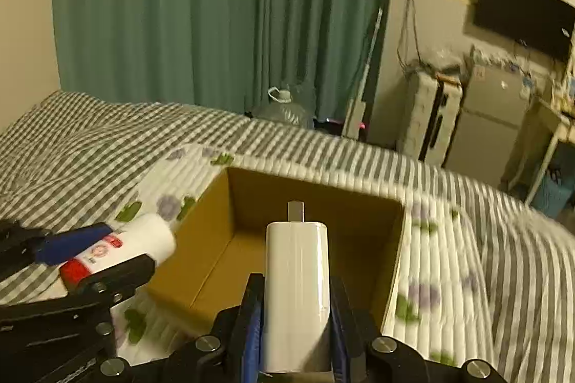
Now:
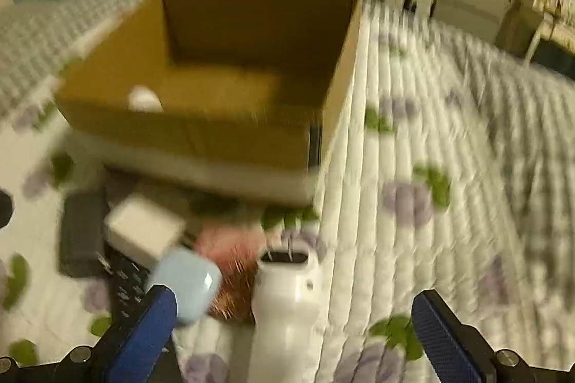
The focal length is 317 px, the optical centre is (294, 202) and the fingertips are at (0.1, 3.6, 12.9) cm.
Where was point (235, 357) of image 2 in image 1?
out of view
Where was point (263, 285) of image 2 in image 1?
out of view
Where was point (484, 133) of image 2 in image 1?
[490, 319]
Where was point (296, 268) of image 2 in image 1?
out of view
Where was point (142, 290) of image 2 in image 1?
out of view
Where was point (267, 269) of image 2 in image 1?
out of view
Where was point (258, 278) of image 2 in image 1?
out of view
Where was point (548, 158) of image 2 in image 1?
[538, 342]
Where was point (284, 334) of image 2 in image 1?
out of view
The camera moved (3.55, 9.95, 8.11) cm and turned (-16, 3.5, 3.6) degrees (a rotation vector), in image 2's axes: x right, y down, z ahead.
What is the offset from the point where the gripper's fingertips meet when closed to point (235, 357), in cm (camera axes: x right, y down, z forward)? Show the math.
Same point in image 1: out of view, so can't triangulate
Depth by eye ≈ 18.9 cm
Right of the camera ≈ -3.9 cm
Down from the camera ≈ 10.3 cm
From the fingertips = (right, down, depth) - fingertips = (-3.9, 10.3, 18.9) - (0.1, 3.6, 12.9) = (-4.0, 6.7, 6.0) cm
Between the fingers? no
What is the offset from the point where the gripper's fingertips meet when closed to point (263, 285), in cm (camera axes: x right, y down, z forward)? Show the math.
Same point in image 1: out of view, so can't triangulate
Depth by eye ≈ 18.3 cm
Right of the camera = (x - centre x) * depth / focal length = (263 - 294) * 18.3 / 317 = -1.8 cm
Down from the camera = (y - centre y) * depth / focal length = (285 - 202) * 18.3 / 317 = 4.8 cm
From the fingertips = (right, down, depth) - fingertips = (-1.8, 4.8, 18.3) - (0.1, 3.6, 12.9) = (-1.9, 1.2, 5.4) cm
Between the fingers? no
